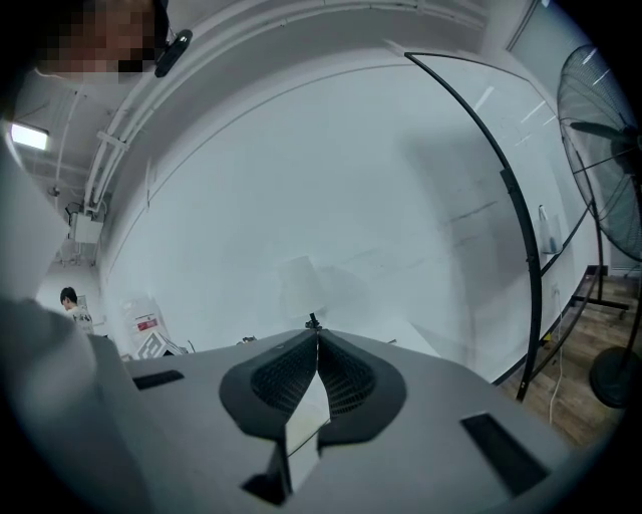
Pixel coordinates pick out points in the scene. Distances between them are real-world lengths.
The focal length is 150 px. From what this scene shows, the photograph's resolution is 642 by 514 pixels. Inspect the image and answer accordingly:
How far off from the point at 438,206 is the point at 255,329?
1.013 m

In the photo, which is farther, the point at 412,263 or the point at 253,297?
the point at 253,297

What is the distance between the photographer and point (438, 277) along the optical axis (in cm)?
52.5

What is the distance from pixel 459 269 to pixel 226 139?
4.933 feet

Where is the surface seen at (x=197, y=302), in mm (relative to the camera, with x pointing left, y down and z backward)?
(750, 302, -741)

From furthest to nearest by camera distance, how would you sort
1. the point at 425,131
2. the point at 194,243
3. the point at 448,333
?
the point at 194,243 → the point at 425,131 → the point at 448,333

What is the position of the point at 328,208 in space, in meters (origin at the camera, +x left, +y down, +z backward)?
(-0.032, -0.188, -0.620)

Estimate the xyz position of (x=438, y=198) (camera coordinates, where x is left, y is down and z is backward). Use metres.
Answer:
(-0.510, -0.236, -0.535)

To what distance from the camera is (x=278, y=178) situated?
0.672 m

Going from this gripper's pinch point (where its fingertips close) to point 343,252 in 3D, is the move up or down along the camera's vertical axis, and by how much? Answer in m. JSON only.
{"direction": "up", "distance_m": 0.055}

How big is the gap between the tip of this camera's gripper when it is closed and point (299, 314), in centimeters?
35.5

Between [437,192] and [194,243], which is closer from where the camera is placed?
[437,192]

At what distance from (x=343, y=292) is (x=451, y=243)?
0.508 metres

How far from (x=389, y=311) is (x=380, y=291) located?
93mm

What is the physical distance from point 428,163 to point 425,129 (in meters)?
0.226

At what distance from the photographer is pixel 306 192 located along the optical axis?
25.28 inches

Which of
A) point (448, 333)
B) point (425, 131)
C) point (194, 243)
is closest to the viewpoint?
point (448, 333)

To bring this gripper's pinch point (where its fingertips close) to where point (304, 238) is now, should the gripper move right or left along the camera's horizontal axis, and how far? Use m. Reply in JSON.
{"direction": "left", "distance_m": 0.062}

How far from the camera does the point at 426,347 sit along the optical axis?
0.345m

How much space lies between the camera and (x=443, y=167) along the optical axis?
0.530 meters

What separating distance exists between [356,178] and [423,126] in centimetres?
49.9

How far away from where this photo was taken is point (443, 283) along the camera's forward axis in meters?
0.519

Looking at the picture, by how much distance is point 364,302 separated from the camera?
0.577m

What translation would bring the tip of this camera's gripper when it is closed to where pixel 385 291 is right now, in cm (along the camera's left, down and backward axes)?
(-26.5, 10.1, -45.8)

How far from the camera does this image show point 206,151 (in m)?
0.802

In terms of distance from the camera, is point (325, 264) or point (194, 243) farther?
point (194, 243)

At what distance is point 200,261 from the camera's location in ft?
2.445
